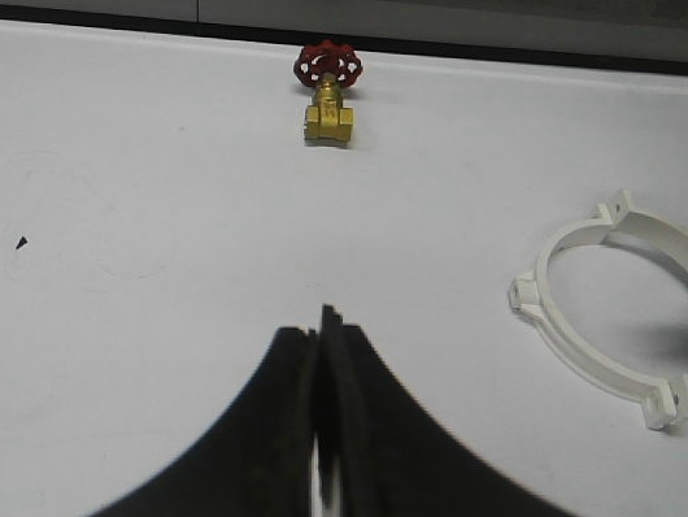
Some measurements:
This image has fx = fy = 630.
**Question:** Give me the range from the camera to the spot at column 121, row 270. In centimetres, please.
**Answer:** 37.3 cm.

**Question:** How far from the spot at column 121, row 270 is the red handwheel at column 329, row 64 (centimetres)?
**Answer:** 22.0 cm.

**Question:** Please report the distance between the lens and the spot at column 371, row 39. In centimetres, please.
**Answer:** 54.6 cm.

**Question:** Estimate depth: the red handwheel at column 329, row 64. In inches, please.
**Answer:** 18.6 in.

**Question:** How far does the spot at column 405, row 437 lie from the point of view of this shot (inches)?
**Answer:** 3.2 in.

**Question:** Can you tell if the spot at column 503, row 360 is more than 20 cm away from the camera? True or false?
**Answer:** True.

